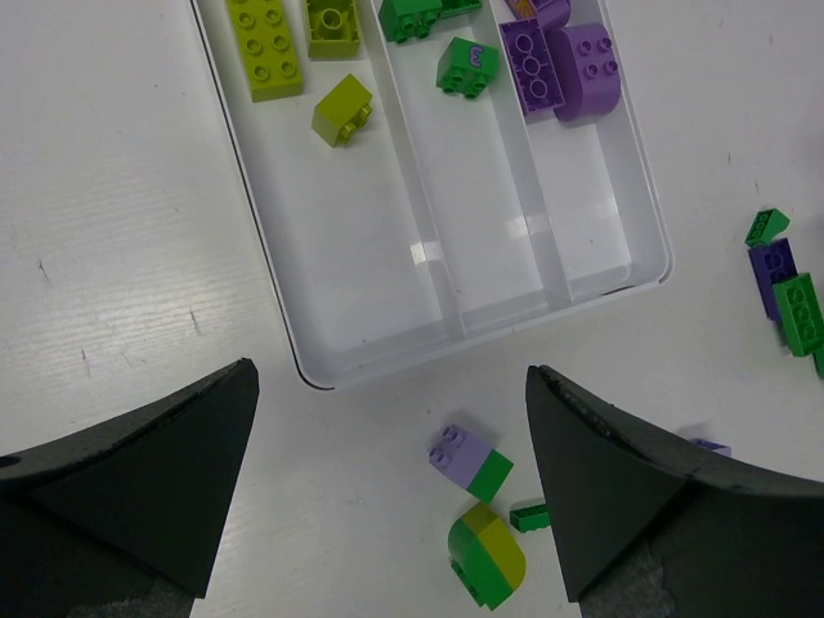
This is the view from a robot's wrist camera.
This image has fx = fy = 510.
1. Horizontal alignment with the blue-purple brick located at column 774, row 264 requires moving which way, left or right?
Right
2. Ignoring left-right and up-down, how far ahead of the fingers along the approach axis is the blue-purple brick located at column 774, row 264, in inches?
8.6 in
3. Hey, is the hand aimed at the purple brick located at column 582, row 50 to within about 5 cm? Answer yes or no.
No
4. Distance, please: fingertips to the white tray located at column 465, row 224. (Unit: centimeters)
22.2 cm
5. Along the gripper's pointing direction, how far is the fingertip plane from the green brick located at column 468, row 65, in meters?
0.246 m
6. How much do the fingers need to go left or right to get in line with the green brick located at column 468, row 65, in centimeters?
Right by 4.0 cm
